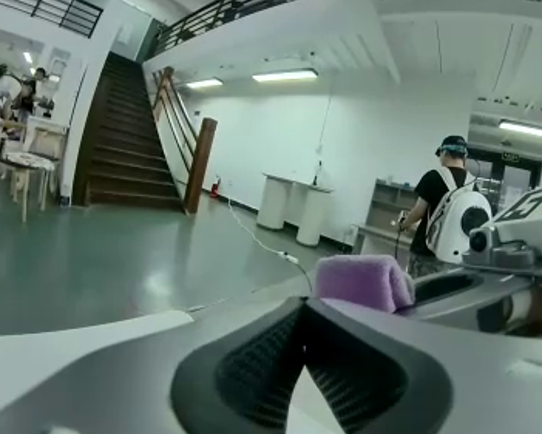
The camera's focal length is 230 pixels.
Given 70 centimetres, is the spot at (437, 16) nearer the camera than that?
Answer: No
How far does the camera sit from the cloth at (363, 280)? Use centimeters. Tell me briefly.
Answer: 14 centimetres, roughly.
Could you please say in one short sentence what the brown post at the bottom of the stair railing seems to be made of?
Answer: It seems to be made of wood.
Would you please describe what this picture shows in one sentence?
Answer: A gripper is in the foreground near a purple cloth, in a large white-walled room with a green floor, a dark staircase and a person in a cap wearing a white backpack-like device.
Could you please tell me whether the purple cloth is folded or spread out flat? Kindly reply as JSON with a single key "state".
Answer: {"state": "folded"}
